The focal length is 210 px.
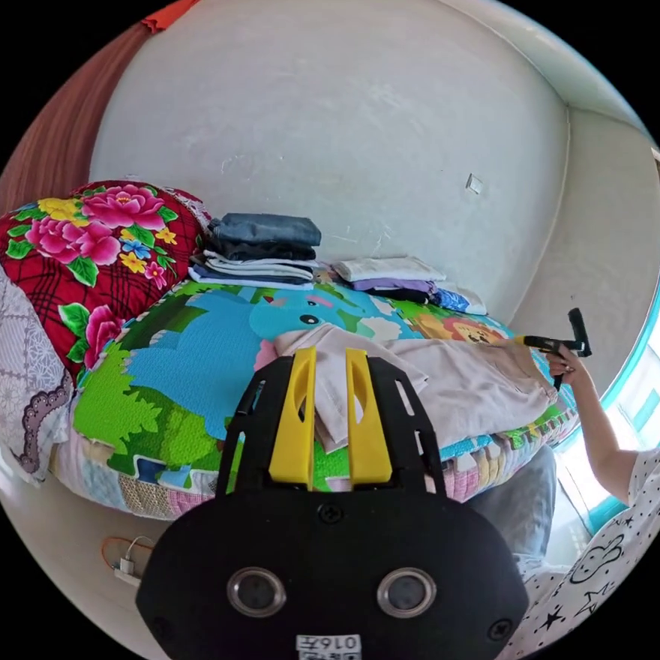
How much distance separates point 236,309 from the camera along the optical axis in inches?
23.30

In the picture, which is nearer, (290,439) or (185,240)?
(290,439)

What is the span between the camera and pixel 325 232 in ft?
3.857

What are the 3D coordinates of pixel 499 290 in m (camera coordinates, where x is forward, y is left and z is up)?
(1.595, -1.595, 0.402)

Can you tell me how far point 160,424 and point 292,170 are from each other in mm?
1235

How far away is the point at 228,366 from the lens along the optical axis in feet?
1.279

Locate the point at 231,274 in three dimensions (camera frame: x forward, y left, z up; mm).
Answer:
(722, 363, 209)

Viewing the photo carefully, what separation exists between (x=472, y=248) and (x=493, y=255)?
0.282 meters

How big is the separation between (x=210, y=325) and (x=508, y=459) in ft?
2.651

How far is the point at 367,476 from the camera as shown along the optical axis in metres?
0.057

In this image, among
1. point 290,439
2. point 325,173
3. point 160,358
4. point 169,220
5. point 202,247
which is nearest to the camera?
point 290,439

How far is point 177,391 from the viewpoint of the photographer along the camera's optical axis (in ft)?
0.995

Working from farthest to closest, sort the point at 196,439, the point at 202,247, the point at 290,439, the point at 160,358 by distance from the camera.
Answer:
the point at 202,247
the point at 160,358
the point at 196,439
the point at 290,439

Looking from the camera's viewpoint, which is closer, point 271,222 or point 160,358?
point 160,358

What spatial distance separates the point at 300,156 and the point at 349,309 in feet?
2.975

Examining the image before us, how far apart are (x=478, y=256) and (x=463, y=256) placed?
173 mm

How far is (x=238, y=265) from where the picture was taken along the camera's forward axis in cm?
70.9

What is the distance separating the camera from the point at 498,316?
5.793 ft

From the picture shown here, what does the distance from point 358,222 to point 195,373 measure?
117.3 cm

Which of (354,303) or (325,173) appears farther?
(325,173)

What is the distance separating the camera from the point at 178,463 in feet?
0.689

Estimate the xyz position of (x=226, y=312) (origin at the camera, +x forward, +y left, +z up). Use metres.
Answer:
(0.564, 0.293, 0.053)

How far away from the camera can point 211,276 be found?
71.4cm
